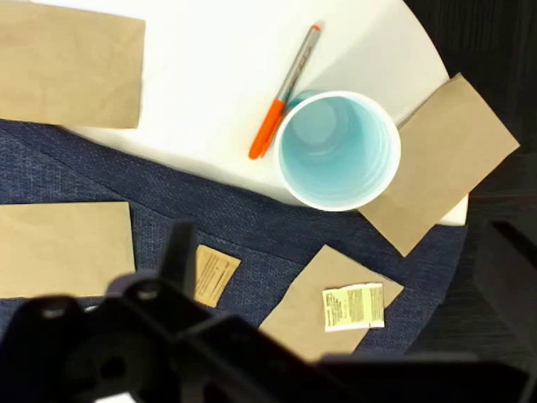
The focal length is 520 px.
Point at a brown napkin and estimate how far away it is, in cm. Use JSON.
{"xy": [50, 56], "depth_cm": 48.3}
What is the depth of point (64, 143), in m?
0.497
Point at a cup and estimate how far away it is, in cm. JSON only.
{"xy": [338, 138], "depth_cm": 52.5}
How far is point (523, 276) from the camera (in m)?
0.134
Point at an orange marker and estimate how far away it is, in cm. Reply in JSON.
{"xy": [263, 140], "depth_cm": 51.9}
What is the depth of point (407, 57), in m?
0.507
